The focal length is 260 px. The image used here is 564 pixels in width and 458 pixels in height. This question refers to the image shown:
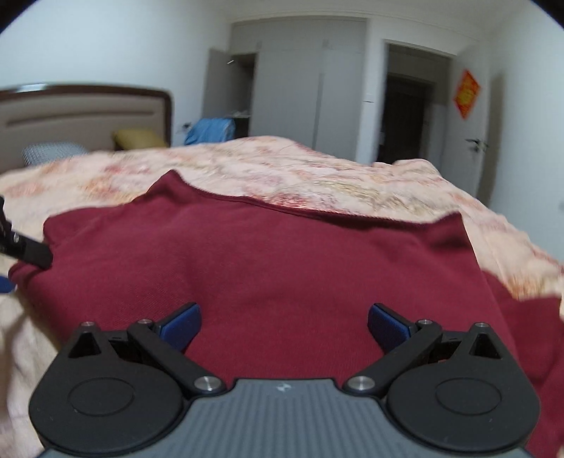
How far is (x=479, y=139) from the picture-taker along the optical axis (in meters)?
1.56

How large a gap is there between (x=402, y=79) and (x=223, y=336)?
14.609 feet

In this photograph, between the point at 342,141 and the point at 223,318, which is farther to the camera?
the point at 342,141

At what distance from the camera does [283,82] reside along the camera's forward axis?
2.58 m

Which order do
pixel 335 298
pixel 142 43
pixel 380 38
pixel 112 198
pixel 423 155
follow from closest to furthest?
pixel 335 298, pixel 112 198, pixel 142 43, pixel 380 38, pixel 423 155

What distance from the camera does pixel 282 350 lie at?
12.1 cm

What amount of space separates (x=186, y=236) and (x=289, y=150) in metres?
1.46

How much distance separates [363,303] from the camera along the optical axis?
0.16m

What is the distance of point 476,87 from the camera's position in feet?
4.86

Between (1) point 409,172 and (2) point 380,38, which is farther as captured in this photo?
(2) point 380,38

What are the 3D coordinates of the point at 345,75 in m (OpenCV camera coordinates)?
(0.661, -1.856, 2.351)

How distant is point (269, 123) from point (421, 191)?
2609mm

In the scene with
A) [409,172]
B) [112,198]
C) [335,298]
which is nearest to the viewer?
[335,298]

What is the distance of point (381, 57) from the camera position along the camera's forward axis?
214.6 centimetres

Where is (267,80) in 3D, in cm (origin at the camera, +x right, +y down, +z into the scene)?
(-19.5, -194.2, 262.8)

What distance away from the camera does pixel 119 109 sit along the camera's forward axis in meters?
1.47

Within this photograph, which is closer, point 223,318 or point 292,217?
point 223,318

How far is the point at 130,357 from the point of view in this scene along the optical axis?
7.9 cm

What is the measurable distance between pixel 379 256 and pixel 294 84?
116.55 inches

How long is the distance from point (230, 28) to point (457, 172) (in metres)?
3.21

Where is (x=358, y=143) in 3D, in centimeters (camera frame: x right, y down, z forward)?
(79.8, -111.5, 260.0)

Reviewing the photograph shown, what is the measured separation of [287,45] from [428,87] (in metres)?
2.37

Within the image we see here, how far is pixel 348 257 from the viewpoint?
218 millimetres
